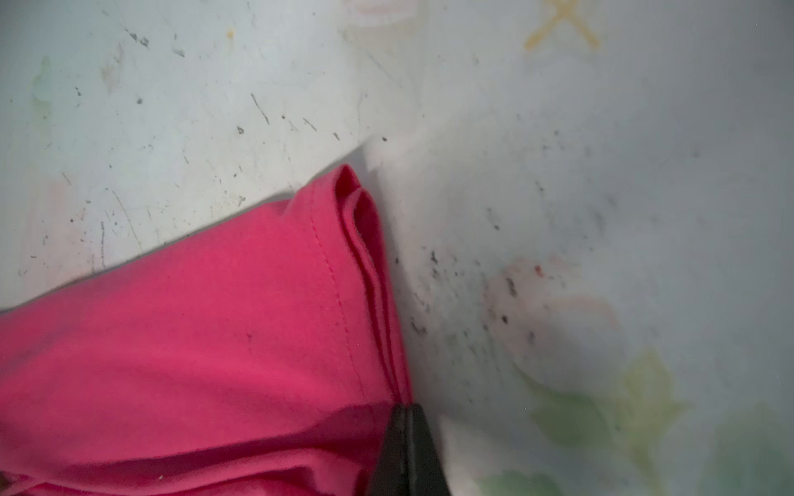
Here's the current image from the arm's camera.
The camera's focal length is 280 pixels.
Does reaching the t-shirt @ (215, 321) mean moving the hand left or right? Left
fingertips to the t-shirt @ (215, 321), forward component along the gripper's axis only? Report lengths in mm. 48 millimeters
